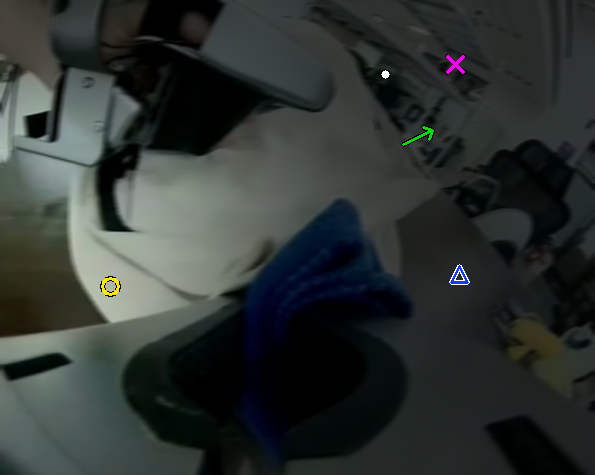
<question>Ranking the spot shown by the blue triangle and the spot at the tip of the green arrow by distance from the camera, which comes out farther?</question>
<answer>the spot at the tip of the green arrow</answer>
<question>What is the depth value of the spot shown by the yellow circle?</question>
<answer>9.7 centimetres</answer>
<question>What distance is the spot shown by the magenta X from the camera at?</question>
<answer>109.3 centimetres</answer>
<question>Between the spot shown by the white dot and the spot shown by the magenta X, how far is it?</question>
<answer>60.3 centimetres</answer>
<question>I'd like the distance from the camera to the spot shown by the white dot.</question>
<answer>112.9 centimetres</answer>
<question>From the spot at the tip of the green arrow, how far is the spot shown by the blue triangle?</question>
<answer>202.7 centimetres</answer>
